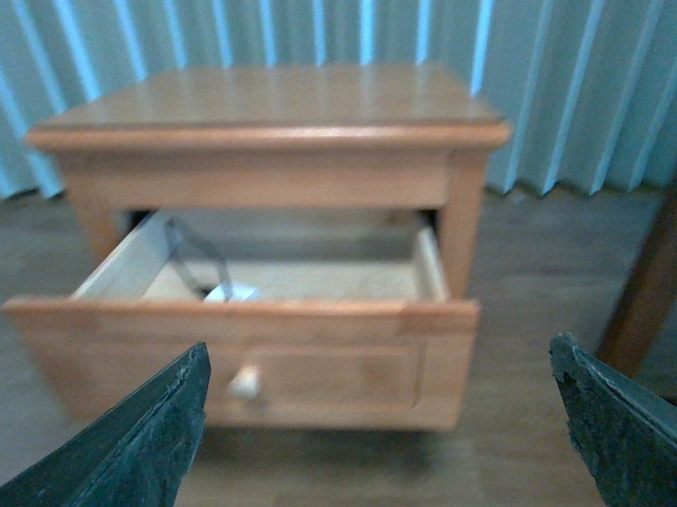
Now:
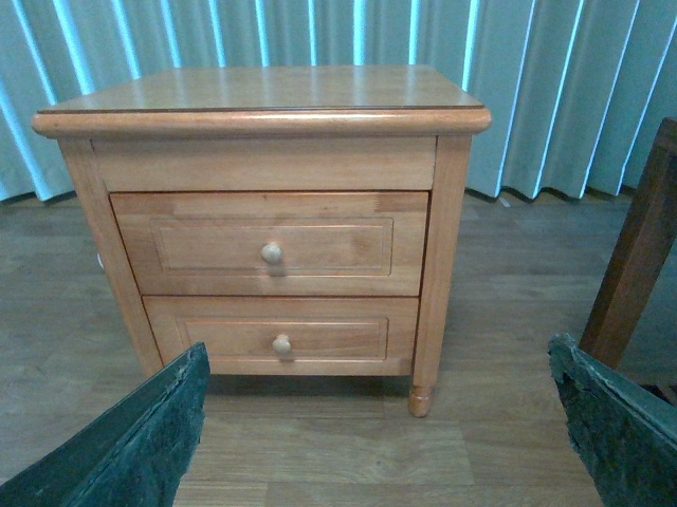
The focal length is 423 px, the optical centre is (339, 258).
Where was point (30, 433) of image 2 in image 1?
[37, 441]
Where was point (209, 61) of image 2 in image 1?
[214, 55]
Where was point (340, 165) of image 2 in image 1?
[348, 181]
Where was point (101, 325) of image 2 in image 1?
hidden
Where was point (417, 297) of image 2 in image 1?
hidden
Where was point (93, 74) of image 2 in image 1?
[96, 69]
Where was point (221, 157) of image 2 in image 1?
[224, 174]
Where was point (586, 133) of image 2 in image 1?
[602, 127]
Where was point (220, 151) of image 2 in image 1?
[223, 167]
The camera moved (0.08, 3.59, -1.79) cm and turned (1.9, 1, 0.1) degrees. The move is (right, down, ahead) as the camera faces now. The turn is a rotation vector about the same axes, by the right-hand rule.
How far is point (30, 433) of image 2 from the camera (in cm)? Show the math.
Match in image 1: (37, 441)
Lens distortion: small
With the camera's turn undone = (37, 441) rotated by (-1.9, -1, -0.1) degrees = (21, 461)
Disparity in y = 461 - 433 = 28 px
Pixels from centre = 461 - 258 = 203 px
Depth = (focal length * move down - pixels from centre * move ahead) / disparity = (423 * 3.59 - 203 * (-1.79)) / 28 = (1518.57 - (-363.37)) / 28 = 1881.94 / 28 = 67.2 cm
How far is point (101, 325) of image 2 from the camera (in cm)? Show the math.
Match in image 1: hidden, so can't triangulate
Depth: about 90.5 cm
